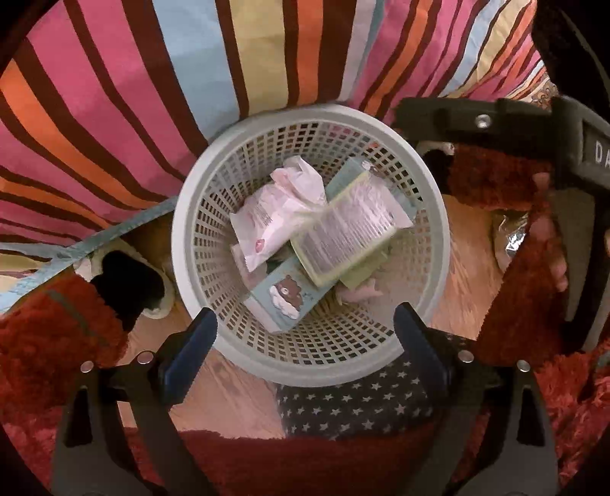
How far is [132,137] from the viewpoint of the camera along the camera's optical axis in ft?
0.347

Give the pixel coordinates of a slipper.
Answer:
[166, 296]

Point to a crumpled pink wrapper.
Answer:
[275, 218]

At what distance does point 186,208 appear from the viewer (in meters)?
0.146

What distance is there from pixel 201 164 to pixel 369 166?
153 millimetres

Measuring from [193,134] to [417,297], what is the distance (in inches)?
9.88

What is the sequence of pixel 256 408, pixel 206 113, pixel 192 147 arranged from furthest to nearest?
pixel 256 408 > pixel 192 147 > pixel 206 113

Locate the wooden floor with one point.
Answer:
(465, 282)

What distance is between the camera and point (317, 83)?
140mm

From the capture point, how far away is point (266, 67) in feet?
0.359

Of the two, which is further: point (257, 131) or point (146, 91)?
point (257, 131)

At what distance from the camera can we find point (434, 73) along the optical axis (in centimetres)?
15.8

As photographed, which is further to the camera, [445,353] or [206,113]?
[206,113]

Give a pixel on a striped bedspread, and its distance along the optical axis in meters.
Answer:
(191, 95), 0.105 meters

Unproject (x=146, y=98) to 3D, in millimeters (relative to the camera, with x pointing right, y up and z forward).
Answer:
(-87, 83, 87)

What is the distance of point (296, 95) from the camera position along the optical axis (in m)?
0.146

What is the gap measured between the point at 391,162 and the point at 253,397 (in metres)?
0.500

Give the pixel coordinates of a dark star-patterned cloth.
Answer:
[355, 401]

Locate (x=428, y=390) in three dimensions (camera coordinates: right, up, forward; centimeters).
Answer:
(4.6, -5.2, 6.6)

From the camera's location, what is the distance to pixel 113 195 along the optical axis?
5.56 inches

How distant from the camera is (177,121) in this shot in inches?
4.68

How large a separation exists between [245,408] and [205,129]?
52.4 cm

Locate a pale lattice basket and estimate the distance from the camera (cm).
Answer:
(182,229), 14.6 cm
